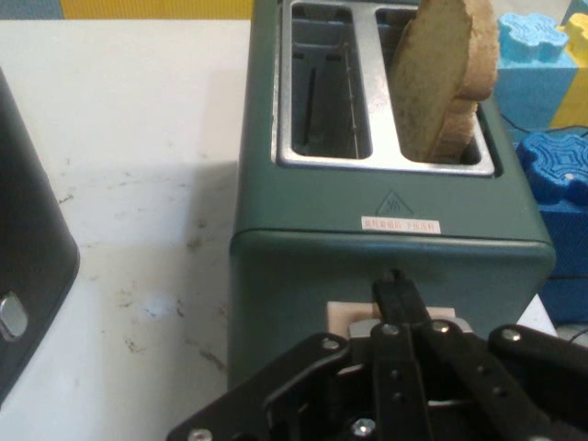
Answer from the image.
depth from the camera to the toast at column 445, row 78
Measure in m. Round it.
0.25 m
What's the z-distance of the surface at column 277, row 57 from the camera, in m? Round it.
0.28 m
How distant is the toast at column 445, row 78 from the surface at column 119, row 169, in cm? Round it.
28 cm
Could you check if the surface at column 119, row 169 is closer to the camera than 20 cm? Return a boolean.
false
